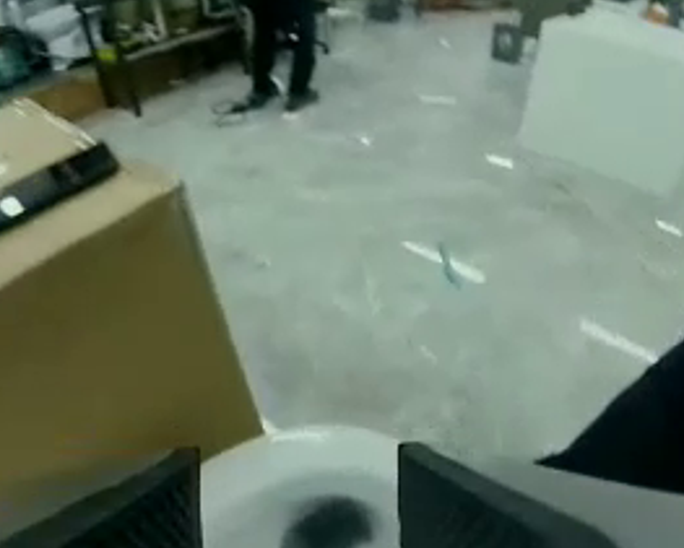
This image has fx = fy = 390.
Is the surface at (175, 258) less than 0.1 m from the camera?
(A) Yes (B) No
(B) No
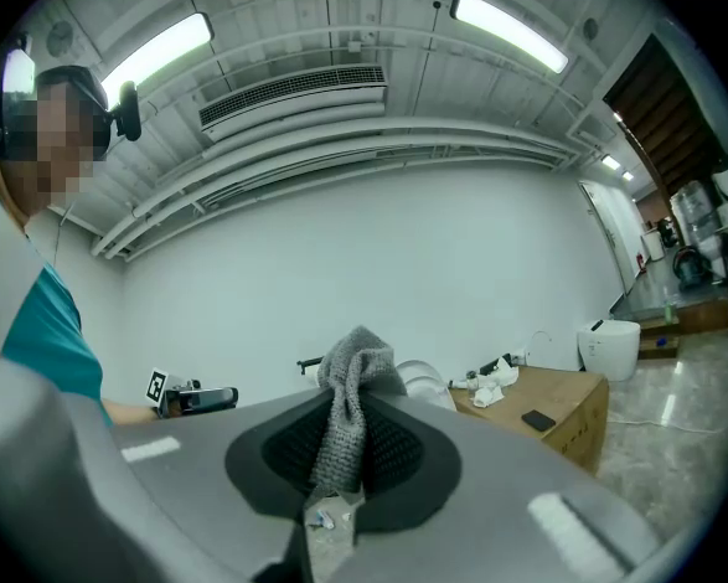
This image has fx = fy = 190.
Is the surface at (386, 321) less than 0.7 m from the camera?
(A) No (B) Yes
(A) No
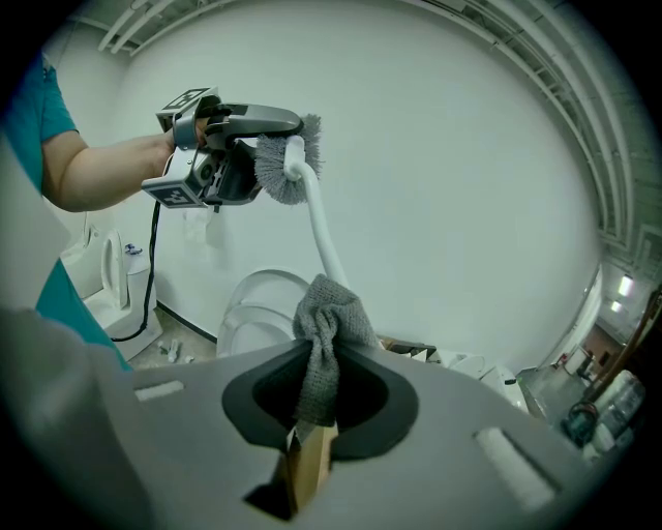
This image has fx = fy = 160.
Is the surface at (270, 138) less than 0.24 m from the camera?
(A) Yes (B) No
(A) Yes
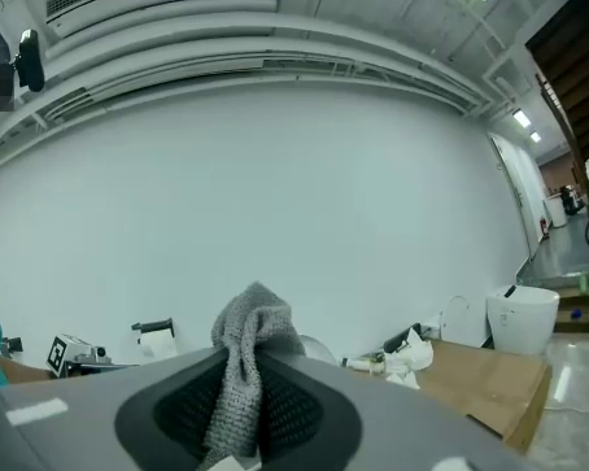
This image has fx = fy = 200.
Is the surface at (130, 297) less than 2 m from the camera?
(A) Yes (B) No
(A) Yes
